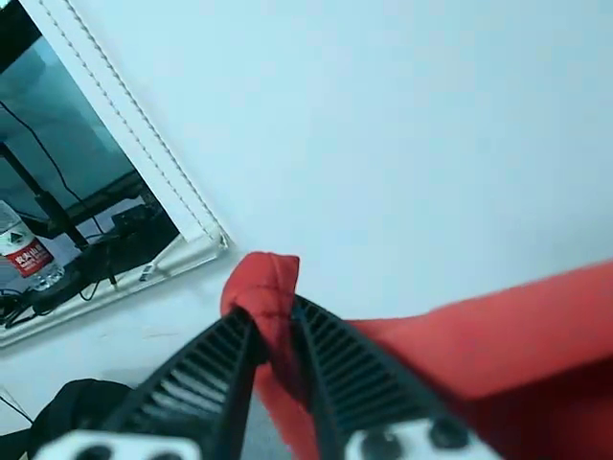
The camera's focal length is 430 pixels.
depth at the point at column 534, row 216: 54 cm
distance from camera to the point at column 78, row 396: 69 cm
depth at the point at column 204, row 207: 60 cm
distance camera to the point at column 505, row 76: 47 cm
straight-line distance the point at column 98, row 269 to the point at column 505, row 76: 66 cm
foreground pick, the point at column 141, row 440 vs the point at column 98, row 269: the point at column 141, row 440
